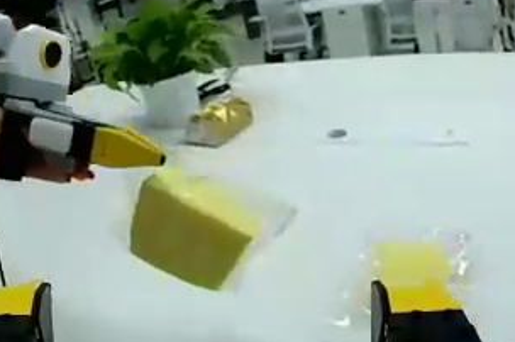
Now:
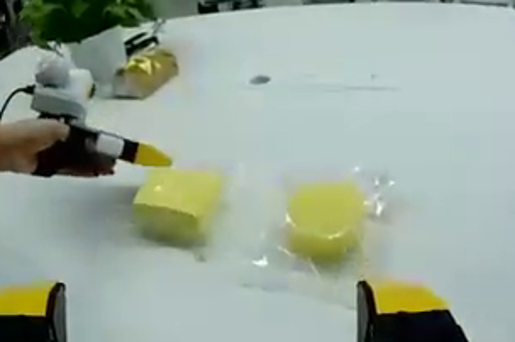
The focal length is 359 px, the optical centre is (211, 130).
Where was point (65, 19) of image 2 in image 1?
[139, 61]
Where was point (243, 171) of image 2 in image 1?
[322, 226]
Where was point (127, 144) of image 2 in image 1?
moved
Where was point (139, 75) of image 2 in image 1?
[214, 122]
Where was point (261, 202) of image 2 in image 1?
[341, 259]
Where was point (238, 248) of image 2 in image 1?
[318, 306]
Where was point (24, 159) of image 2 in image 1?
moved
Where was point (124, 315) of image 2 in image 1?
out of view
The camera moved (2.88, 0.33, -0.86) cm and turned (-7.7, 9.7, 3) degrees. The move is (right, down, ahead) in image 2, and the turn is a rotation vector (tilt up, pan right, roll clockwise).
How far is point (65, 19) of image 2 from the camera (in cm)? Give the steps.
Same point in image 1: (139, 61)
Lens distortion: too large to triangulate
Estimated depth ≈ 80.1 cm
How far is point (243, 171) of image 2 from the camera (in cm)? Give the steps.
Same point in image 1: (322, 226)
Lens distortion: too large to triangulate
Estimated depth ≈ 46.3 cm
